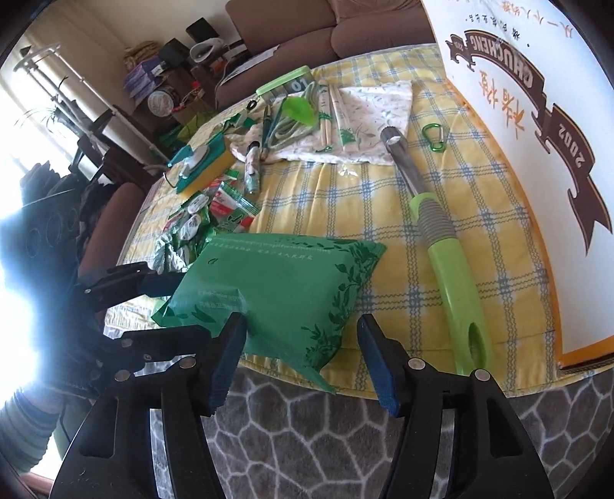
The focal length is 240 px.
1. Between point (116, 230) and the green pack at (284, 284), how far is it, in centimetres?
87.6cm.
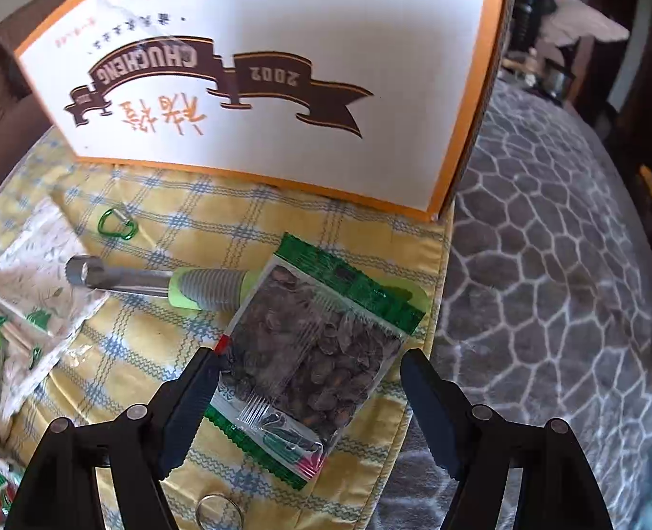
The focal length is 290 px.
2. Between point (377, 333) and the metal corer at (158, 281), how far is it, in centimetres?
11.3cm.
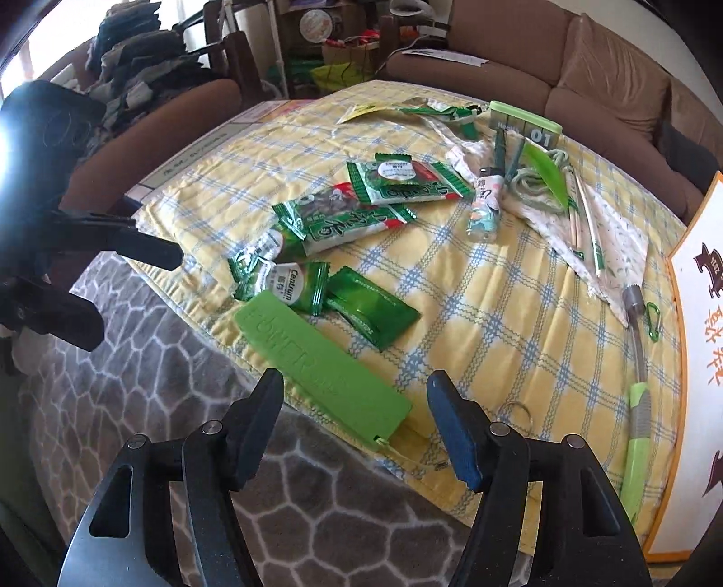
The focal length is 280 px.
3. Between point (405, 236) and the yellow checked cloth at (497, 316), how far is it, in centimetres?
8.1cm.
